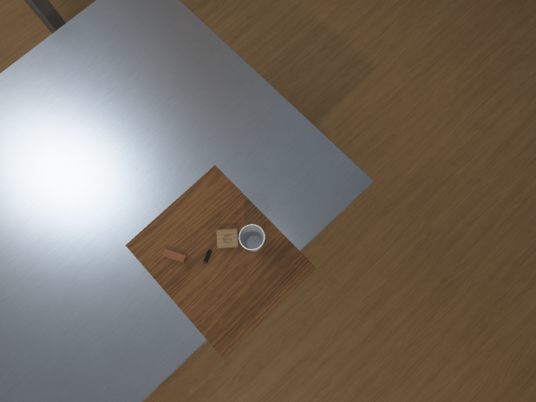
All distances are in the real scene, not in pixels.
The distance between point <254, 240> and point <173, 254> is 238 millimeters.
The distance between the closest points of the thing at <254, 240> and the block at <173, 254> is 171 millimeters.
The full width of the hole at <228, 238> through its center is 27 millimeters.
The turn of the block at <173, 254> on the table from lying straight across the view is 17 degrees.
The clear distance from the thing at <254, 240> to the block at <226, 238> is 19 millimeters.
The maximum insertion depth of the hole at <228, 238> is 6 millimeters.
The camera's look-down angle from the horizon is 75 degrees.
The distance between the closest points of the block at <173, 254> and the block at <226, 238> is 92 millimeters.
